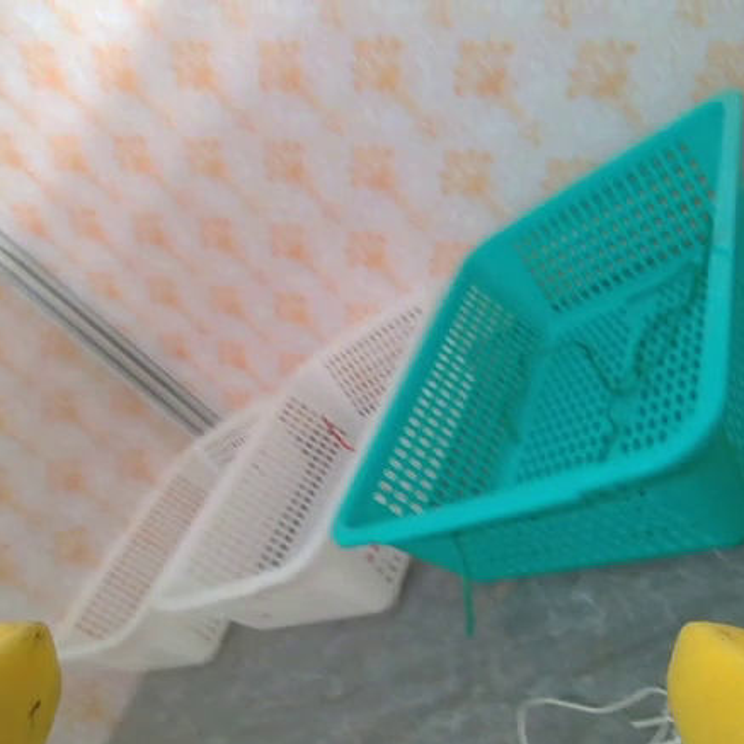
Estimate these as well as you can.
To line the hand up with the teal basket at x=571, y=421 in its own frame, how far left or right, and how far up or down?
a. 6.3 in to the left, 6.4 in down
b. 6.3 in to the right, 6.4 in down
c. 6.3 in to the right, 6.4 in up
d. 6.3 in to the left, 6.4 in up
b. 6.3 in to the right, 6.4 in down
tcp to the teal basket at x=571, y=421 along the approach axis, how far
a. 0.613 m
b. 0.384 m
b. 0.384 m
